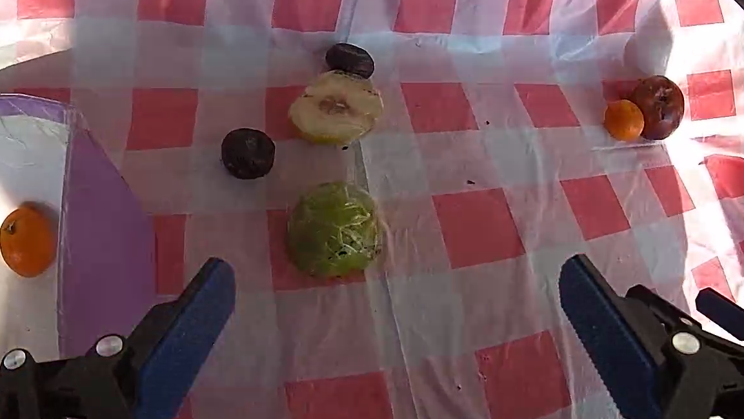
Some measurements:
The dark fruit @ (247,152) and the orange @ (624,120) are 33 centimeters apart.
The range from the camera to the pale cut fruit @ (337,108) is 27 centimeters.
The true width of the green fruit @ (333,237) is 5 centimeters.
